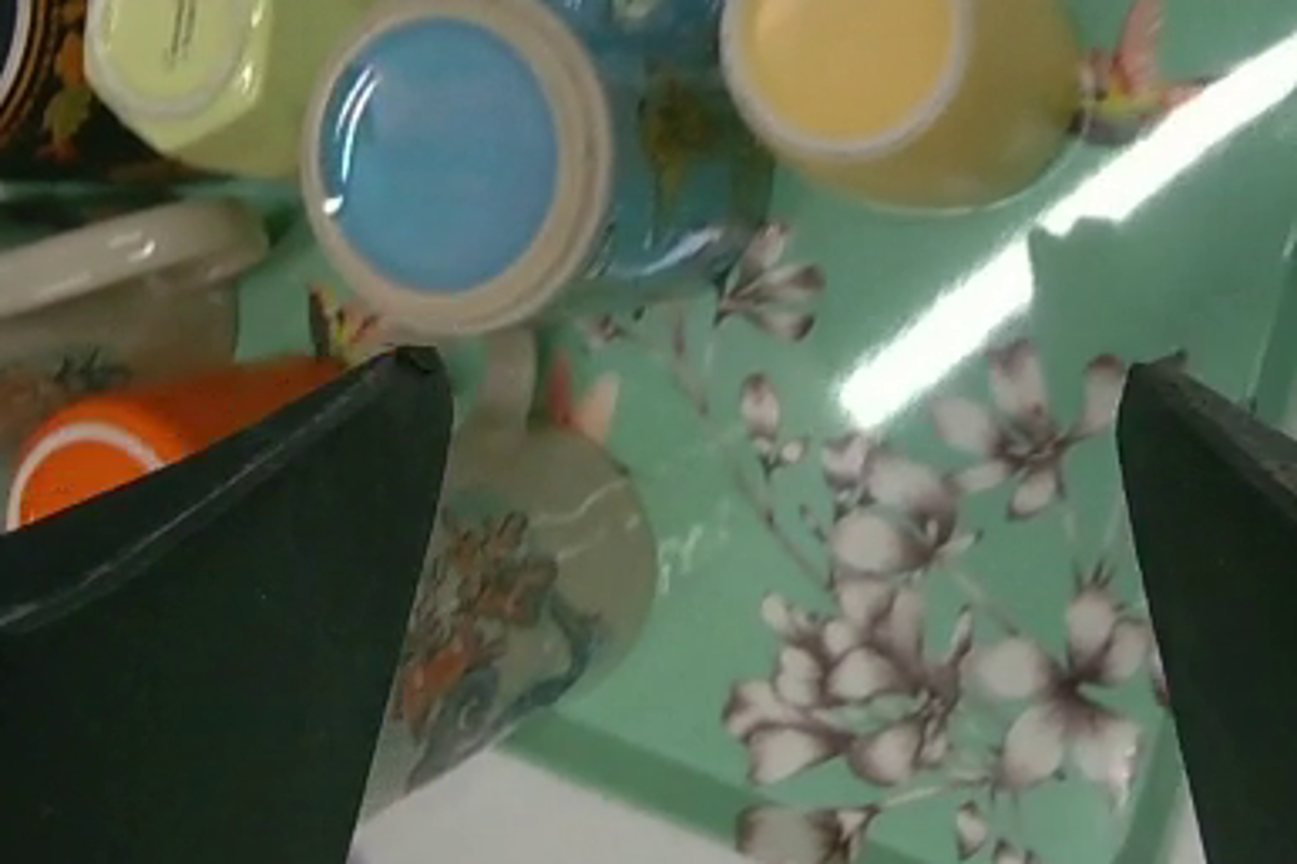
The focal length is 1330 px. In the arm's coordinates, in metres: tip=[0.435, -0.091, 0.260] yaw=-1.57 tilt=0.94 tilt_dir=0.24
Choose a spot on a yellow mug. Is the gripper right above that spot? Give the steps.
Yellow mug: at (898, 45)
Spot straight below the gripper: (1066, 311)
Offset right in the picture ≈ -0.022 m
Offset up in the picture ≈ 0.060 m
Picture right, in the arm's axes = (cos(yaw), sin(yaw)) = (cos(-1.57), sin(-1.57)) = (0.001, -1.000)
Picture up, in the arm's axes = (-sin(yaw), cos(yaw)) = (1.000, 0.001)
Move = offset right × picture right + offset up × picture up = -0.022 × (0.001, -1.000) + 0.060 × (1.000, 0.001) = (0.060, 0.022) m
Goal = tip + move = (0.435, -0.091) + (0.060, 0.022) = (0.495, -0.069) m
Length of the move = √(0.060² + 0.022²) = 0.064 m
Lined up (within 0.02 m)? 0.064 ≥ 0.02, so no
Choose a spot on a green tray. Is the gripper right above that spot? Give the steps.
Green tray: at (935, 741)
Spot straight below the gripper: (1066, 311)
Offset right in the picture ≈ -0.038 m
Offset up in the picture ≈ -0.129 m
Picture right, in the arm's axes = (cos(yaw), sin(yaw)) = (cos(-1.57), sin(-1.57)) = (0.001, -1.000)
Picture up, in the arm's axes = (-sin(yaw), cos(yaw)) = (1.000, 0.001)
Move = offset right × picture right + offset up × picture up = -0.038 × (0.001, -1.000) + (-0.129) × (1.000, 0.001) = (-0.129, 0.038) m
Goal = tip + move = (0.435, -0.091) + (-0.129, 0.038) = (0.306, -0.053) m
Length of the move = √((-0.129)² + 0.038²) = 0.134 m
Lined up (within 0.02 m)? 0.134 ≥ 0.02, so no
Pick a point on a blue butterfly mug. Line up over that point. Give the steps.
Blue butterfly mug: at (539, 152)
Spot straight below the gripper: (1066, 311)
Offset right in the picture ≈ -0.101 m
Offset up in the picture ≈ 0.037 m
Picture right, in the arm's axes = (cos(yaw), sin(yaw)) = (cos(-1.57), sin(-1.57)) = (0.001, -1.000)
Picture up, in the arm's axes = (-sin(yaw), cos(yaw)) = (1.000, 0.001)
Move = offset right × picture right + offset up × picture up = -0.101 × (0.001, -1.000) + 0.037 × (1.000, 0.001) = (0.037, 0.101) m
Goal = tip + move = (0.435, -0.091) + (0.037, 0.101) = (0.472, 0.010) m
Length of the move = √(0.037² + 0.101²) = 0.108 m
Lined up before the move (within 0.02 m)? 0.108 ≥ 0.02, so no
